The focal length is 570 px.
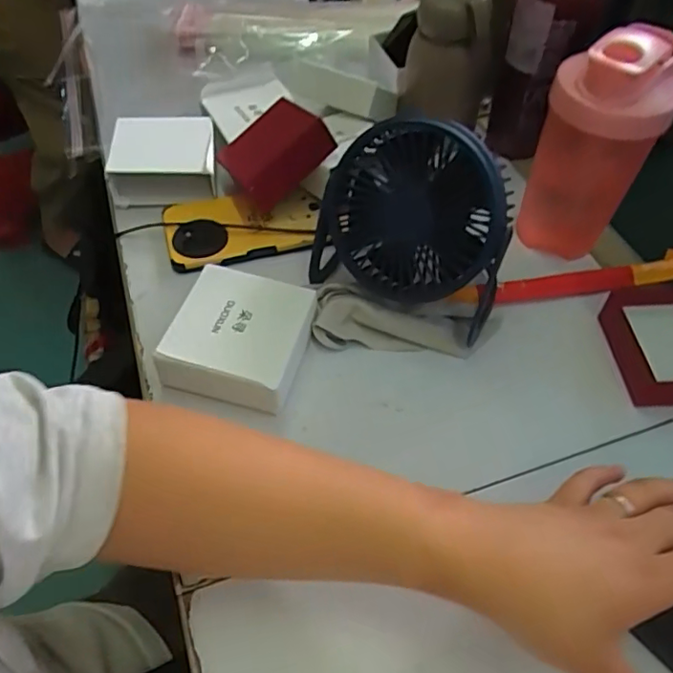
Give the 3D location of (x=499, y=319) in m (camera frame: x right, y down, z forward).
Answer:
(0.133, -0.014, 0.462)

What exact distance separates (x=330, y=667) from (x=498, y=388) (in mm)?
222

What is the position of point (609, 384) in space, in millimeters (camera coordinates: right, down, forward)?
(206, 36, 428)

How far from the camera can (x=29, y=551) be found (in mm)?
243

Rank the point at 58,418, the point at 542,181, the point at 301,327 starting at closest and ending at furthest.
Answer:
the point at 58,418, the point at 301,327, the point at 542,181

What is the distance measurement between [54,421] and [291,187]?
1.098 ft

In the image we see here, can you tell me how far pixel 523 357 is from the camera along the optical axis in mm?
443

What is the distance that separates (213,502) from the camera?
0.891 feet

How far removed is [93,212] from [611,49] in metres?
1.33

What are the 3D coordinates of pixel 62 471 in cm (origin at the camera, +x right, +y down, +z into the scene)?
(-12.3, 6.1, 25.5)

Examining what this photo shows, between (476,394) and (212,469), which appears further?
(476,394)

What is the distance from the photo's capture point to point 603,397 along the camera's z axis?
42.2 centimetres

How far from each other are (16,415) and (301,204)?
34.7cm

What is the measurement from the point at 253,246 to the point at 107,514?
0.28m

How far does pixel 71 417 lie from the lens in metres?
0.27

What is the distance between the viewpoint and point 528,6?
0.49 m

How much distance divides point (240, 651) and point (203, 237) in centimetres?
33.0

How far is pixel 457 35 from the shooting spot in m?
0.53

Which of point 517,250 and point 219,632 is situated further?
point 517,250

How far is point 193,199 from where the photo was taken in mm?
540

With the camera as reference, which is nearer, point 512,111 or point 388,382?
point 388,382

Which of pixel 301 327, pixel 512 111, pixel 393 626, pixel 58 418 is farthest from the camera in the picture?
pixel 512 111

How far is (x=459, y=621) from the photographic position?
31.8 centimetres
